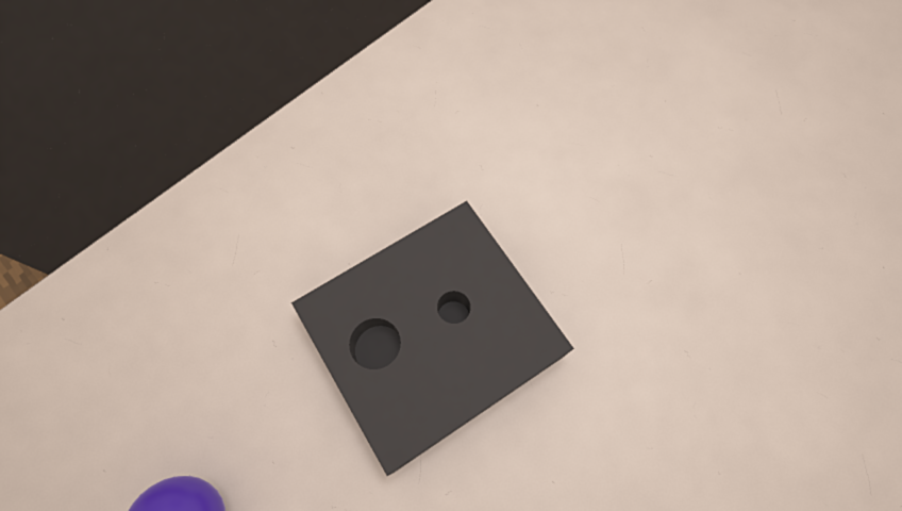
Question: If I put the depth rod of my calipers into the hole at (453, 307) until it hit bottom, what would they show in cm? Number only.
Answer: 2.1

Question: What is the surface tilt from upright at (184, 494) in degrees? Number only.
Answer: 39

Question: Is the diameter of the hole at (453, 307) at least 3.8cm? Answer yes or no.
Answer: No

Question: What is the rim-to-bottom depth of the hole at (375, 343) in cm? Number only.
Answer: 1.8

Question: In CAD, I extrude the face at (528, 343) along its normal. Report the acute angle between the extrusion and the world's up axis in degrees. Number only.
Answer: 0

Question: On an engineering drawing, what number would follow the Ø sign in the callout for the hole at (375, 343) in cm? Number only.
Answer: 2.6

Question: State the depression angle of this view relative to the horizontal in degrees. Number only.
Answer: 70

